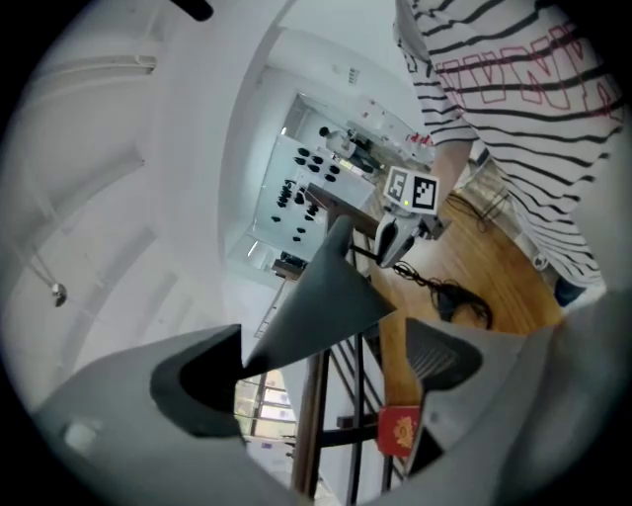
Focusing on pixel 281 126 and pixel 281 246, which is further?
pixel 281 246

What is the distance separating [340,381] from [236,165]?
15.239ft

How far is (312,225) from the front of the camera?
4.198 m

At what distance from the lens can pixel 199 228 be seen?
1.911 meters

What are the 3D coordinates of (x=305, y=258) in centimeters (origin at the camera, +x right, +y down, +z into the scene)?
(-49.7, 24.1, 468.6)

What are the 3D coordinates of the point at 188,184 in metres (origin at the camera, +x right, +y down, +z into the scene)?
(-1.680, -0.841, 1.415)

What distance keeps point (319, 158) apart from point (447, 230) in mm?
3177

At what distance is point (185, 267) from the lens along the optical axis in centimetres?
280.5

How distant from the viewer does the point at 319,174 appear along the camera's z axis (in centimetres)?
320.1

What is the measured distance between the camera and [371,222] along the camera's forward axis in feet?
5.438

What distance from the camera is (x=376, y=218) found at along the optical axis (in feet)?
8.335

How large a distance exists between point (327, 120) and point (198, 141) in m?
3.994

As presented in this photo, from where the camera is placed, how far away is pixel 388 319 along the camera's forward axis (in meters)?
0.629

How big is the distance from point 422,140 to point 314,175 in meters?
2.470

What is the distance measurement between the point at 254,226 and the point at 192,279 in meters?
2.319

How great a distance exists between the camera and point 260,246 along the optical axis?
440.4 cm

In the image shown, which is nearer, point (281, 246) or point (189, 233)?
point (189, 233)

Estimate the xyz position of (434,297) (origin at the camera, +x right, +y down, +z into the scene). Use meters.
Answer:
(0.416, 0.173, 0.455)

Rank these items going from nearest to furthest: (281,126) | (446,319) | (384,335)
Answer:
(446,319), (384,335), (281,126)

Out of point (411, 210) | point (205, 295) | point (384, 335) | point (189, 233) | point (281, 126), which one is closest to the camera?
point (411, 210)

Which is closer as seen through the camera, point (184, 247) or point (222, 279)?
point (184, 247)

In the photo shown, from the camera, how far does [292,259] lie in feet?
16.262

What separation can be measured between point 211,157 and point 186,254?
7.604ft
